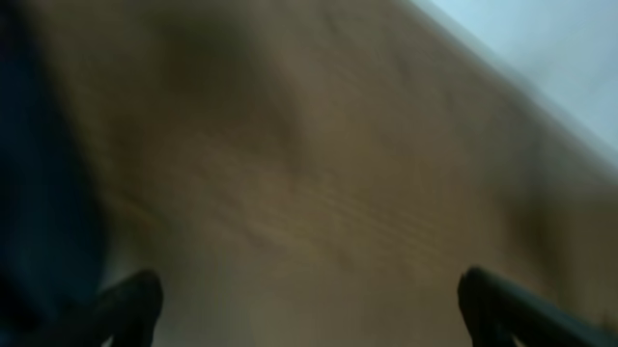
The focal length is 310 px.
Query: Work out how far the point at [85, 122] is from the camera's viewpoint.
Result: 21.0 cm
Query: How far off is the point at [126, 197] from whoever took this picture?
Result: 21.8 cm
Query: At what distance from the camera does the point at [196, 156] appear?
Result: 24.7 cm
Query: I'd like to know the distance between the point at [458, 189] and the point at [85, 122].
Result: 41.2 cm
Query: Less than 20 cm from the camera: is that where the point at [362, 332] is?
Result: no
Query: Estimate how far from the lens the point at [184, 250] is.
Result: 23.5 cm
